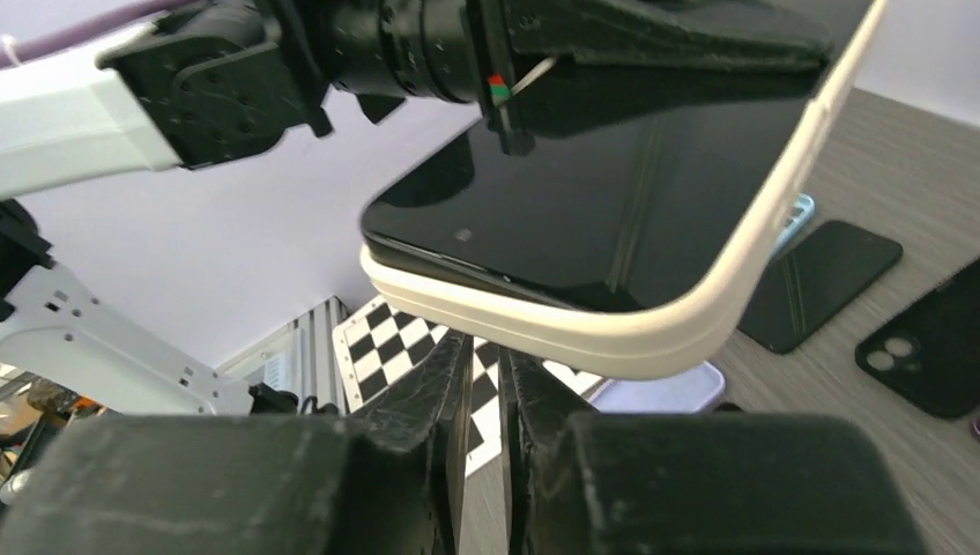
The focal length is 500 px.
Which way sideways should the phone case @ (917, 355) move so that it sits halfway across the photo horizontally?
Left
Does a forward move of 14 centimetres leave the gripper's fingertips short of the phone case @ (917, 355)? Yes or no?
No
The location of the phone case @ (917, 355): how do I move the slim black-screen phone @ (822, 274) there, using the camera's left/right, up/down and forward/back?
Right by 2.3 centimetres, down by 6.2 centimetres, back by 7.4 centimetres
